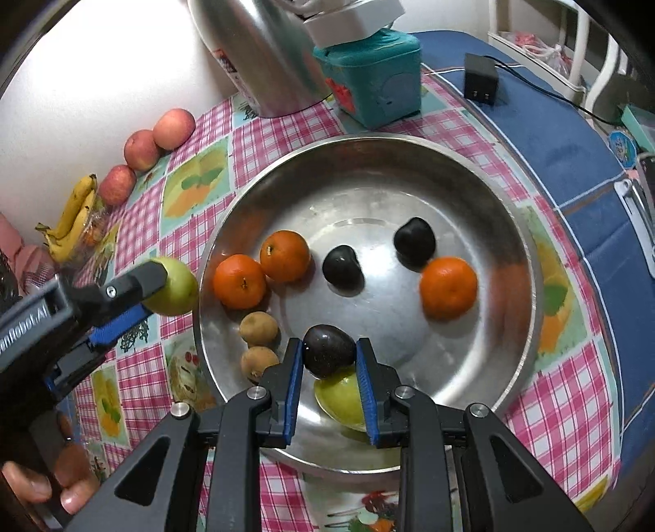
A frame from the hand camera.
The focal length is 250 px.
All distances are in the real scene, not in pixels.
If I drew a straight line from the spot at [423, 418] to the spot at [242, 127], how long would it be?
Approx. 35.3 cm

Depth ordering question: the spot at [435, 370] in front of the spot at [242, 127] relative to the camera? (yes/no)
Yes

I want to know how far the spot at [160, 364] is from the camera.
Approx. 20.9 cm

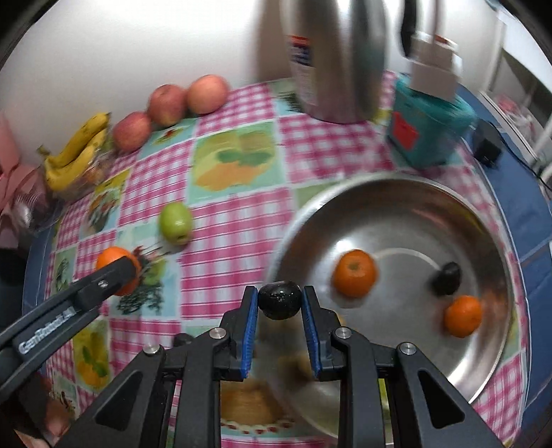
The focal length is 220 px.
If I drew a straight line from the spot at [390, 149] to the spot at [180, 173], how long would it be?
Approx. 26.6 cm

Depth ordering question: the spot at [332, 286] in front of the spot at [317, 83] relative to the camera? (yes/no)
Yes

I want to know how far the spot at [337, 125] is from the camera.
Approx. 25.4 cm

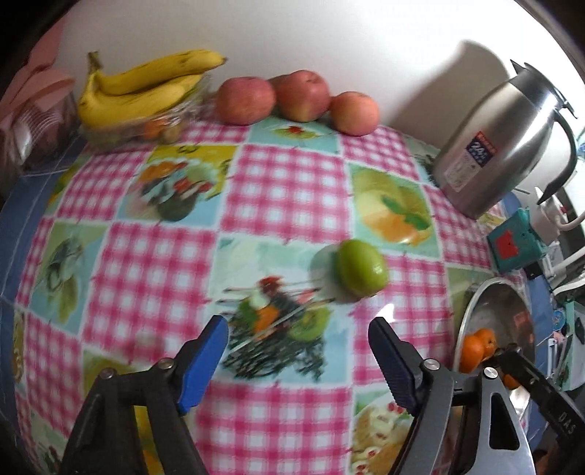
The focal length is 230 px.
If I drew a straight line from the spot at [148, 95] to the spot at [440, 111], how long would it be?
Approx. 44.8 cm

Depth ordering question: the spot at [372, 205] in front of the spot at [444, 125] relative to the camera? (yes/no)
Yes

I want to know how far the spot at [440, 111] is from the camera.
Approx. 27.2 cm

